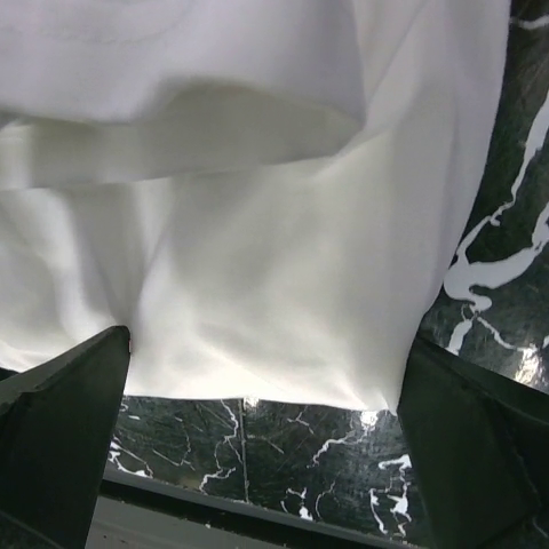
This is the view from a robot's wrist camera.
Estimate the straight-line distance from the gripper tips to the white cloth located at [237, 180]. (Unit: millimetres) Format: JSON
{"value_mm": 55}
